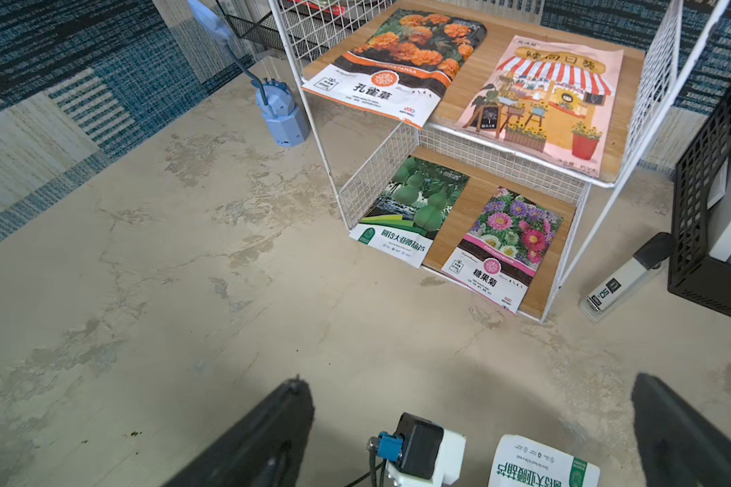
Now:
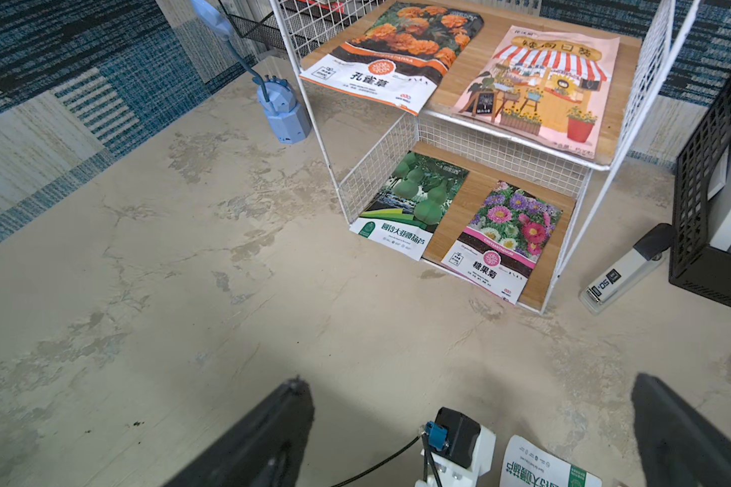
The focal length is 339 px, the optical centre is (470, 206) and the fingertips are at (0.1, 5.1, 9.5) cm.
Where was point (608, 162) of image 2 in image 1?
[613, 180]
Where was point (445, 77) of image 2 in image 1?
[449, 90]
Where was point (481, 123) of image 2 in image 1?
[485, 138]
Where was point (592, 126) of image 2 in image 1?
[596, 142]
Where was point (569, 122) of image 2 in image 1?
[574, 138]
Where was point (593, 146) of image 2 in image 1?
[598, 163]
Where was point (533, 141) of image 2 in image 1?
[538, 157]
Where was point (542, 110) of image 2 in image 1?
[547, 125]
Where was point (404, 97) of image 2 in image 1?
[407, 111]
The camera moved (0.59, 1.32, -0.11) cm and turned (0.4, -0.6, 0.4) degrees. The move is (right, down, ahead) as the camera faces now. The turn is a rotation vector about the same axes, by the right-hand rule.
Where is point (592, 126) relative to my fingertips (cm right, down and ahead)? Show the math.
Same point in image 1: (596, 142)
Lens distortion: small
Without the rotation = (596, 142) rotated by (-0.4, 0.6, -0.4) degrees = (599, 143)
Parallax in y = 143 − 126 = 17 px
Pixels from centre = 143 − 206 = -63 px
Depth = (focal length × move down − pixels from centre × move ahead) / parallax = (339 × 1.32 − (-63) × (-0.11)) / 17 = (447.48 − 6.93) / 17 = 440.55 / 17 = 25.9 cm
Right of the camera ≈ 9.4 cm
Down from the camera ≈ -5.7 cm
From the fingertips = (right, down, depth) − fingertips = (9.4, -5.7, 25.9) − (0.1, 5.1, 9.5) = (9.3, -10.8, 16.4) cm
Between the fingers? no
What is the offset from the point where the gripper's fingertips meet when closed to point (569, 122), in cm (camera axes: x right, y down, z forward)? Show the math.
Same point in image 1: (574, 138)
Lens distortion: small, but non-square pixels can throw off triangulation
Depth ≈ 26.7 cm
Right of the camera ≈ 7.9 cm
Down from the camera ≈ -6.2 cm
From the fingertips = (right, down, depth) − fingertips = (7.9, -6.2, 26.7) − (0.1, 5.1, 9.5) = (7.8, -11.3, 17.2) cm
Between the fingers? no
